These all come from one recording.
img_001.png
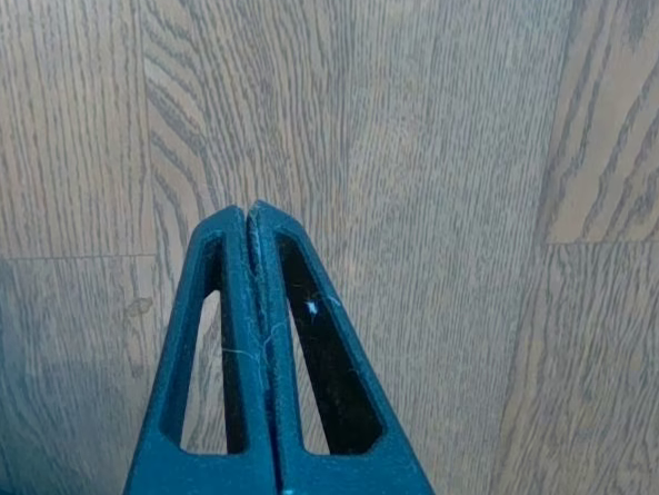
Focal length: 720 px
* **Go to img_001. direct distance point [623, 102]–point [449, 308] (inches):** 6
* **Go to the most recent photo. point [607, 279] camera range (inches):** 21
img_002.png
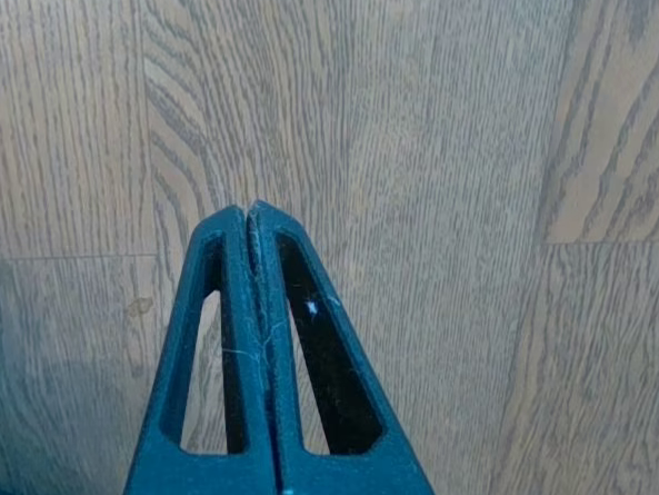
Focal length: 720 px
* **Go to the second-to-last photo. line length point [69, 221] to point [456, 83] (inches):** 10
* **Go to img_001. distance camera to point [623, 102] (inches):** 19
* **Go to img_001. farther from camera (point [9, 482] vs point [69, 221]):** point [9, 482]
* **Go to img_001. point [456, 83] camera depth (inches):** 18
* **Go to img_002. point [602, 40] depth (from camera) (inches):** 18
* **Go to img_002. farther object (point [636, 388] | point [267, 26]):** point [636, 388]
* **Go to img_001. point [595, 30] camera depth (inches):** 18
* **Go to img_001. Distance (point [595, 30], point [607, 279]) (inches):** 7
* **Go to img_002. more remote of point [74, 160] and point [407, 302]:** point [407, 302]
